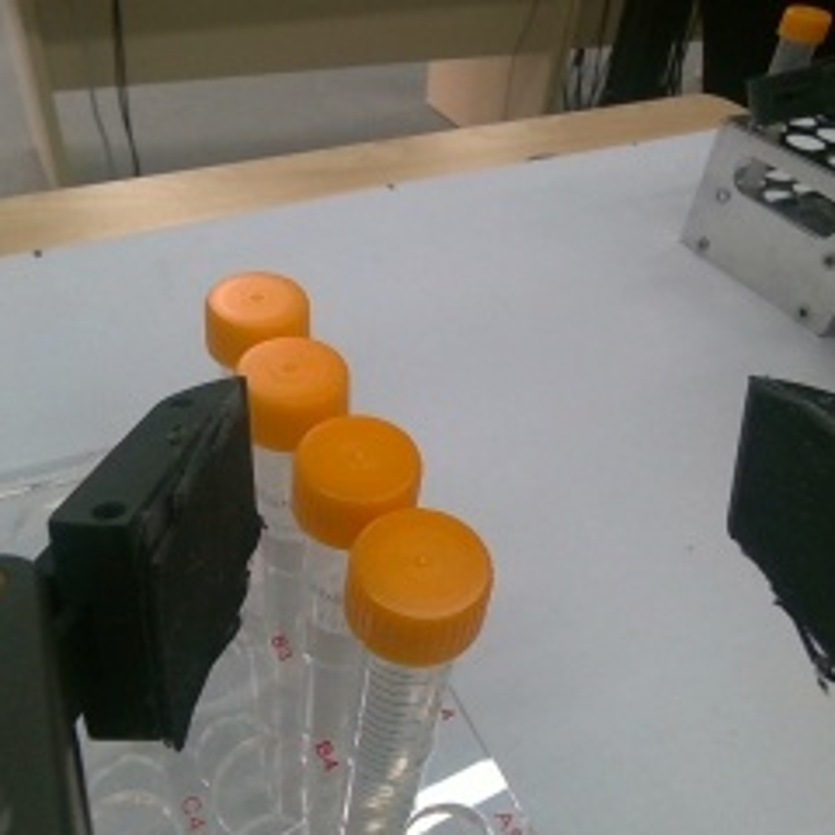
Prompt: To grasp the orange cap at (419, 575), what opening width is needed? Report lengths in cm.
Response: 2.0 centimeters

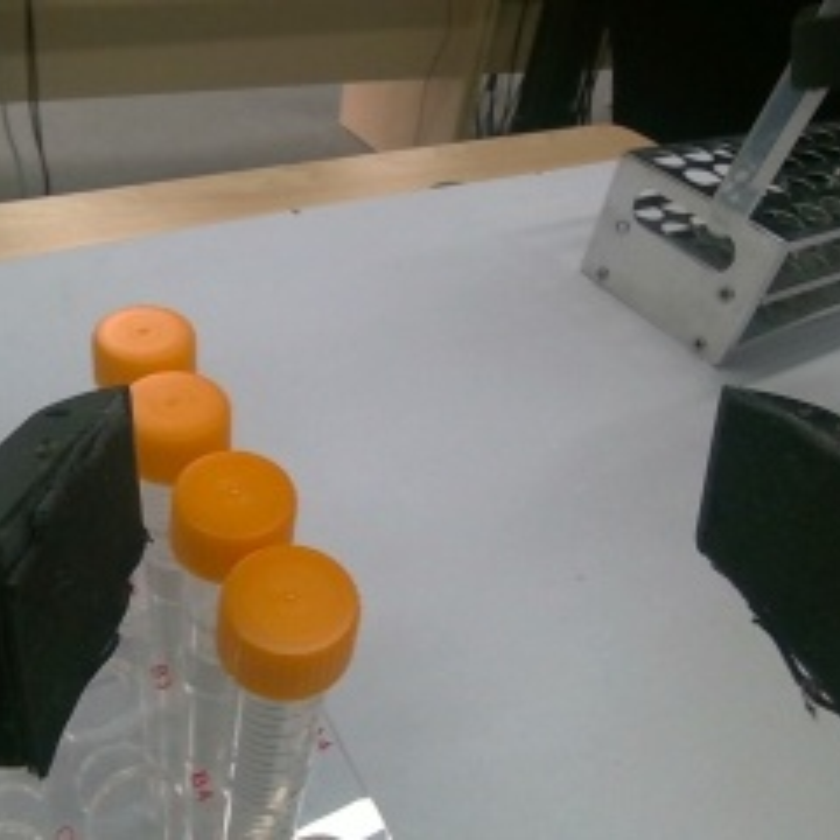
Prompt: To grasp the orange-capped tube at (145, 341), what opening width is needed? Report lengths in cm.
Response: 2.0 centimeters

